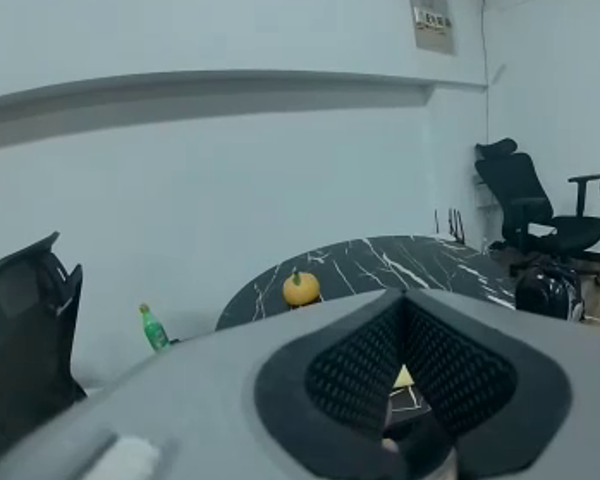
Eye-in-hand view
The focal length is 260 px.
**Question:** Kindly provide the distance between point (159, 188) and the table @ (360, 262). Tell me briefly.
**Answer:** The direct distance between point (159, 188) and the table @ (360, 262) works out to 84.1 centimetres.

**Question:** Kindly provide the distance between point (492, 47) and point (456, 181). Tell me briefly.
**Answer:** The direct distance between point (492, 47) and point (456, 181) works out to 119.5 centimetres.

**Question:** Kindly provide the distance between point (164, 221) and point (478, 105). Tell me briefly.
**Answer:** The direct distance between point (164, 221) and point (478, 105) works out to 211.5 centimetres.

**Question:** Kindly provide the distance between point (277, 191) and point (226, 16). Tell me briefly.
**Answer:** The direct distance between point (277, 191) and point (226, 16) works out to 77.8 centimetres.

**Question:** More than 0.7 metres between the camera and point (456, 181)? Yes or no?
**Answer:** yes

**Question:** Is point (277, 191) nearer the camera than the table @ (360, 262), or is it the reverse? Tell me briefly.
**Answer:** From the camera's viewpoint, the closer of point (277, 191) and the table @ (360, 262) is the table @ (360, 262).

